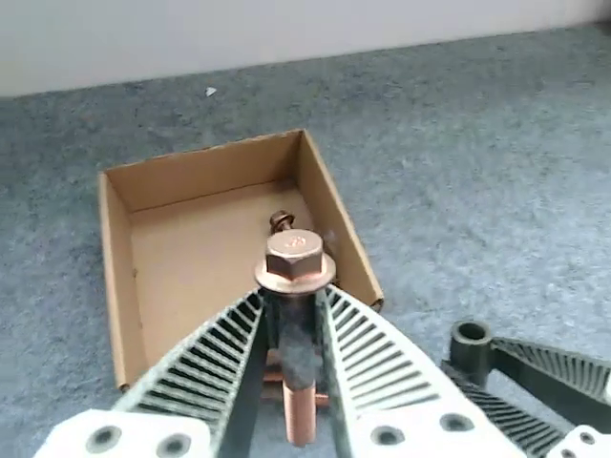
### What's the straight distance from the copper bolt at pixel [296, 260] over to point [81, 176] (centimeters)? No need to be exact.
About 31 cm.

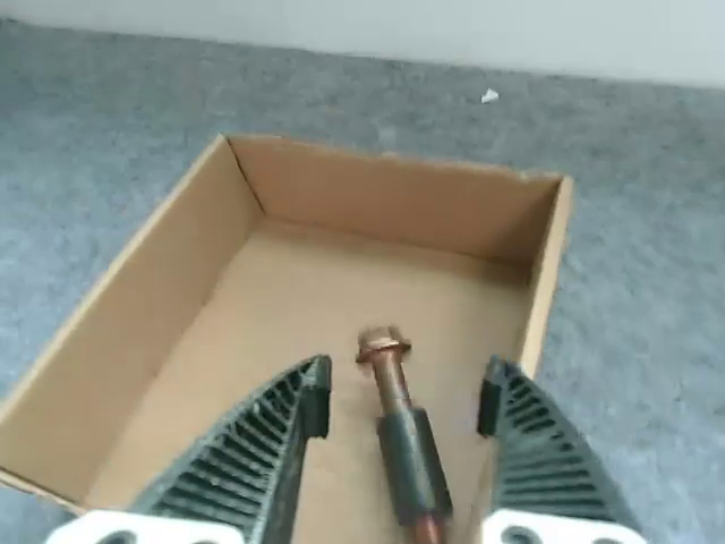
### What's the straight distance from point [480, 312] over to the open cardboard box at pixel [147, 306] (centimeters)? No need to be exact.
About 14 cm.

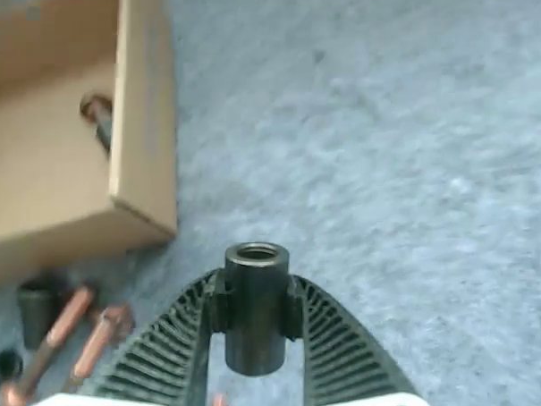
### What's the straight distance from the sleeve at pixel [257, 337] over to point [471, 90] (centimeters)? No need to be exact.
About 16 cm.

